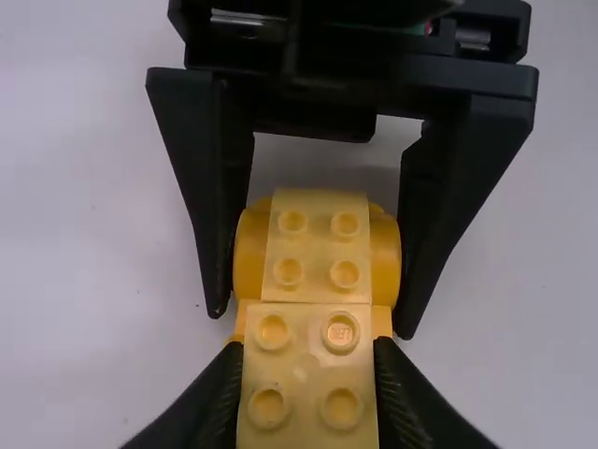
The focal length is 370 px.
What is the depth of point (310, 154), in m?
0.182
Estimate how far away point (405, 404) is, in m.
0.063
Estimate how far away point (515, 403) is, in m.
0.127
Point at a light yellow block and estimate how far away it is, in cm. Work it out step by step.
Location: (308, 393)
Endpoints: (243, 376), (373, 376)
Size in the image = 373 − 243 = 130 px
Real size ≈ 2.9 cm
Depth = focal length × real size / size in the image = 370 × 2.9 / 130 = 8.3 cm
